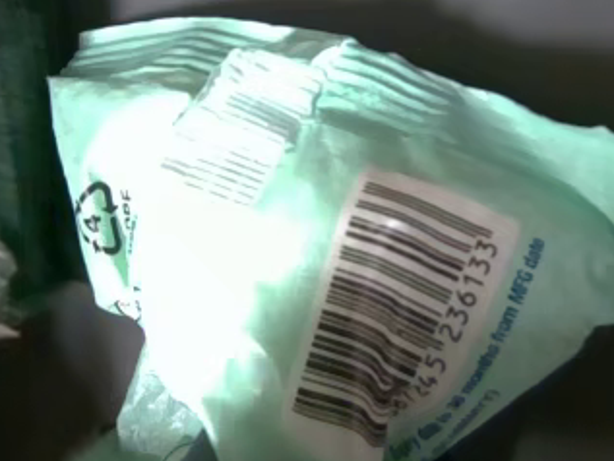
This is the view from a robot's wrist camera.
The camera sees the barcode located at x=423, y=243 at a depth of 7 cm.
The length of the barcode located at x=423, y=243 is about 3 cm.
